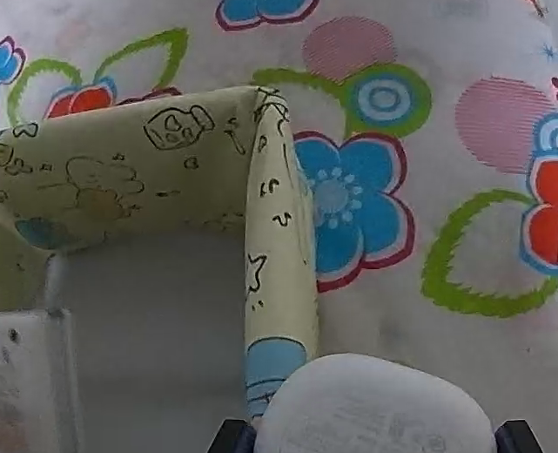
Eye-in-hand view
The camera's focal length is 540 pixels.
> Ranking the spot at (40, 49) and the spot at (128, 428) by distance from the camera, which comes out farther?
the spot at (40, 49)
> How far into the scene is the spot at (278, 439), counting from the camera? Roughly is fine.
10 centimetres
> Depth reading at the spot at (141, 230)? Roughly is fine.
24 centimetres
